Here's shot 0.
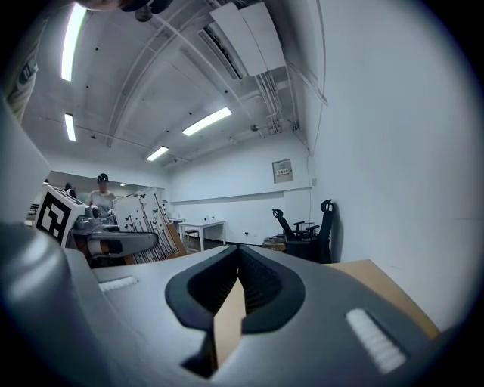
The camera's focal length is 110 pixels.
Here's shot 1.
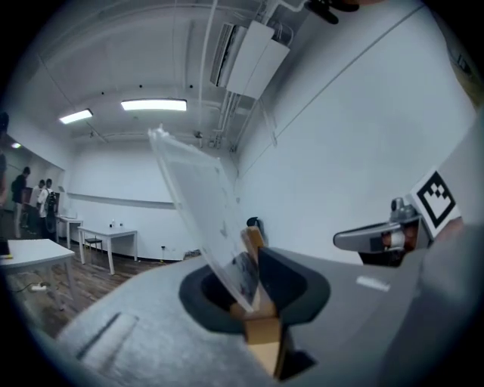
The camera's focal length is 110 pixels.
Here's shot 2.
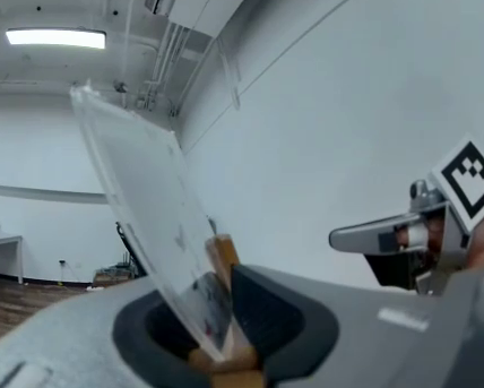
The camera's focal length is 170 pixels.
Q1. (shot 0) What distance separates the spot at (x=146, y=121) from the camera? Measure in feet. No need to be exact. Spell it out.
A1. seven feet

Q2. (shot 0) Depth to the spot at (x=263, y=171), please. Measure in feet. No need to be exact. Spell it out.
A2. nine feet

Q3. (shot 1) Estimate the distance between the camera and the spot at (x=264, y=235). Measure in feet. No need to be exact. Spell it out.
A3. five feet

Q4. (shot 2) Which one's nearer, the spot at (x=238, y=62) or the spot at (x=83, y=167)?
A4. the spot at (x=238, y=62)

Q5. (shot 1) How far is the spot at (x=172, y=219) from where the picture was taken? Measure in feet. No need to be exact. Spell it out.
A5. seven feet

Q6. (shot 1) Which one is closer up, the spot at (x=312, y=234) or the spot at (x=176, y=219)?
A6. the spot at (x=312, y=234)

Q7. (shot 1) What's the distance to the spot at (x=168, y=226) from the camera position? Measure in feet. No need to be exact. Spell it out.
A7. seven feet

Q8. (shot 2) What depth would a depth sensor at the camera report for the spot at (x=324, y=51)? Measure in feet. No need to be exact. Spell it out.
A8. two feet

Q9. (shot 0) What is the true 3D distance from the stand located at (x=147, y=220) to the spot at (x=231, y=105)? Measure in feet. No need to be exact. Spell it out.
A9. eight feet

